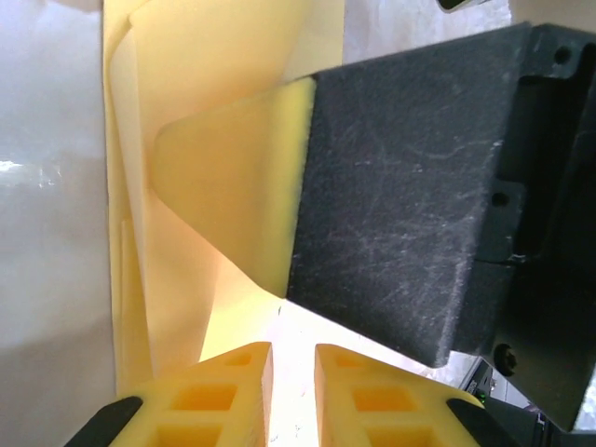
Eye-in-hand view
camera distance: the paper seen at [205, 56] less than pixel [75, 82]? Write 1 for yes and 0 for no.
Answer:
0
How far off is pixel [408, 279] from whoever took this picture?
Answer:
59 mm
What depth would a depth sensor at the camera report for pixel [324, 206]?
Answer:
60 mm
What's the depth of pixel [60, 295] in this frame?
Answer:
78 mm
Judging from the image, how far is the paper seen at [205, 56] from pixel [172, 148]?
Answer:
39 mm
how far away is pixel [172, 148] from the camera in this shot
Answer:
73 mm
